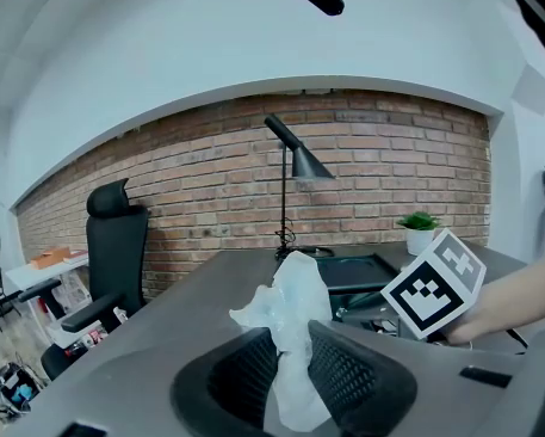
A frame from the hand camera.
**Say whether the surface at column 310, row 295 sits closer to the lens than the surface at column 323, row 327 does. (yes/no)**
no

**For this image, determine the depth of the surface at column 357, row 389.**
roughly 2.1 inches

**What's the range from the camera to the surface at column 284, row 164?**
roughly 24.5 inches

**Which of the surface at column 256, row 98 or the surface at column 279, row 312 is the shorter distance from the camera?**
the surface at column 279, row 312

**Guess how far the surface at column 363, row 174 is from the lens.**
roughly 28.0 inches

